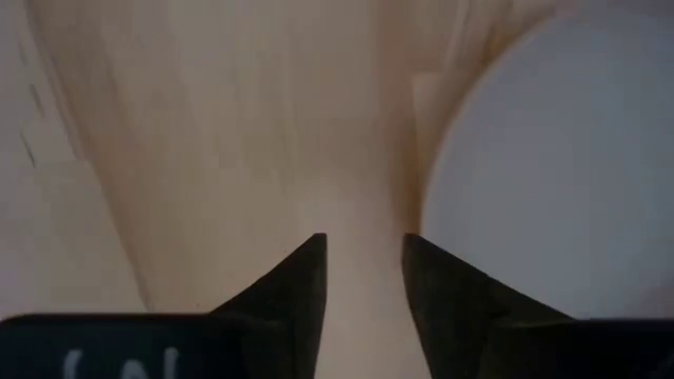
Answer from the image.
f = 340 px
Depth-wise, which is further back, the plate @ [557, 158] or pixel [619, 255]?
pixel [619, 255]

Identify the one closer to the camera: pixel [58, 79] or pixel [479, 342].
pixel [479, 342]

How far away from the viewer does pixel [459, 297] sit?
2.7 inches

